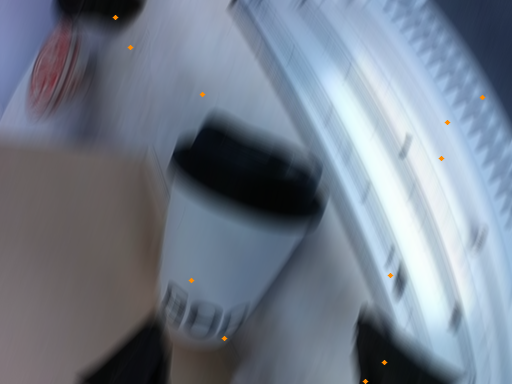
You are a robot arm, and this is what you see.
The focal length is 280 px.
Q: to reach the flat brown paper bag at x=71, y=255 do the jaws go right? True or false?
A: False.
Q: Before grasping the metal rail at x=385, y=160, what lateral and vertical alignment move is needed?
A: Correction is 8 cm to the right and 3 cm up.
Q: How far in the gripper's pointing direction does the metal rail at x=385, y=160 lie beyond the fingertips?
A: It's 10 cm.
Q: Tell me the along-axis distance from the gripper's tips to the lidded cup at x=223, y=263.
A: Roughly 5 cm.
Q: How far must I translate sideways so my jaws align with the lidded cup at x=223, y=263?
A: Looks like 2 cm to the left.
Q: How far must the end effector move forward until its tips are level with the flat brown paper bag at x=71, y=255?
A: Approximately 5 cm.
